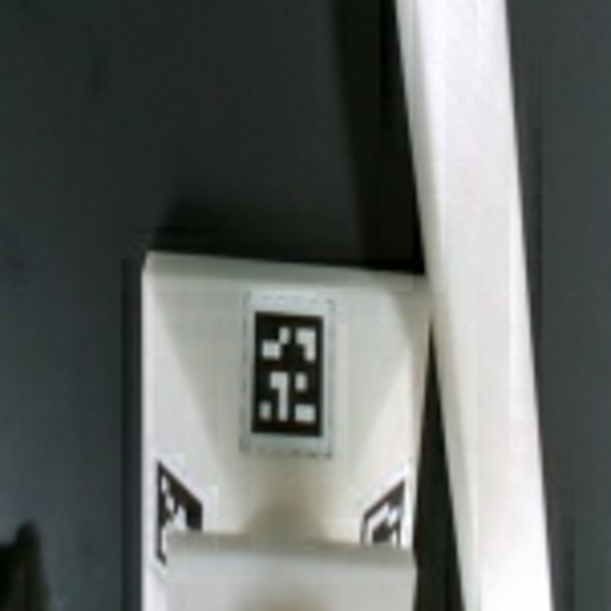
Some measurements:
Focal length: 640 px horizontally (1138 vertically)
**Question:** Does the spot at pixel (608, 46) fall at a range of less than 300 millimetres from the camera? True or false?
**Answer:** True.

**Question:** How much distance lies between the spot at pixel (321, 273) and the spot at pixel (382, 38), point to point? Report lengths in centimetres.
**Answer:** Approximately 4.2 centimetres.

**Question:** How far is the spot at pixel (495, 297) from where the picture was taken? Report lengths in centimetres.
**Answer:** It's roughly 16.6 centimetres from the lens.

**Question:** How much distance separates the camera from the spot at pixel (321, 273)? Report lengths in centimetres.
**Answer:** About 18.9 centimetres.

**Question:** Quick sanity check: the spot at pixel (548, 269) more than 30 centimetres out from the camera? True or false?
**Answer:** False.

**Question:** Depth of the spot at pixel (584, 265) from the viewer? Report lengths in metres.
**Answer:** The depth is 0.201 metres.

